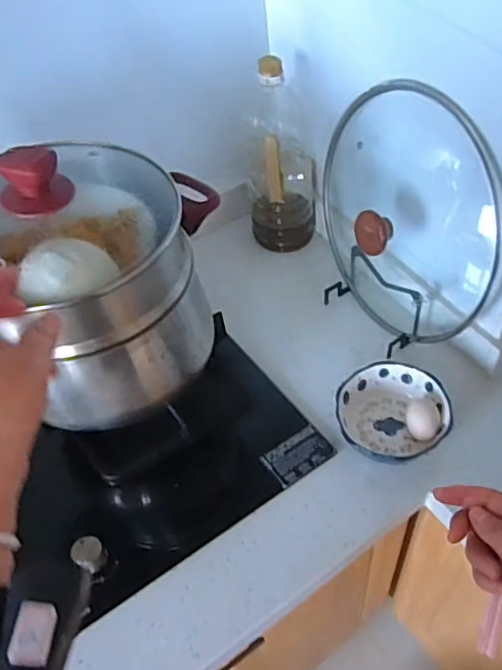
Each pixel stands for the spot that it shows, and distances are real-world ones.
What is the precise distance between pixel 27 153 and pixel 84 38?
420mm

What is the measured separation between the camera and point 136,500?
88.1 centimetres

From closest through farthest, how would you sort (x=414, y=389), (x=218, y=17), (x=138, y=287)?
(x=138, y=287) < (x=414, y=389) < (x=218, y=17)

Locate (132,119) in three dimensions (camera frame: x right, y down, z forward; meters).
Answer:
(-0.167, -0.314, 0.974)

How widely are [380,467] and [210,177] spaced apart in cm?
57.0

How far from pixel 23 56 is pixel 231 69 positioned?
283 mm

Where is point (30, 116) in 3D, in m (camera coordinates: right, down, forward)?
(-0.295, -0.292, 0.922)

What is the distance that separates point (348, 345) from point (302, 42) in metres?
0.428

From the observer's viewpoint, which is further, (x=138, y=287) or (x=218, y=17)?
(x=218, y=17)

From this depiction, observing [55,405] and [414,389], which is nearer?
[55,405]

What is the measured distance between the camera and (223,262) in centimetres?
100.3

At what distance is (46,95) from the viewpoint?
3.035 ft

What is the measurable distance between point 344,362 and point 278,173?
294mm

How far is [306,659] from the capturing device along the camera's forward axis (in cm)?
121.7

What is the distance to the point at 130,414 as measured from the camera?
0.703 metres

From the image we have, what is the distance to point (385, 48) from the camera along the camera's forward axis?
0.761 meters

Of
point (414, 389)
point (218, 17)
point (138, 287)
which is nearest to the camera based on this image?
point (138, 287)

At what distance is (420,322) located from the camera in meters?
0.855

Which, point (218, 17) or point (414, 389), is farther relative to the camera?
point (218, 17)

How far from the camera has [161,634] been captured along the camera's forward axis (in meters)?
0.607

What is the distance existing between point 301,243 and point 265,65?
283mm

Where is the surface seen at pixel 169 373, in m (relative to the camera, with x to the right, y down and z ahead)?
(-0.090, 0.052, 0.704)

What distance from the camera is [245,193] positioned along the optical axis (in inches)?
39.81
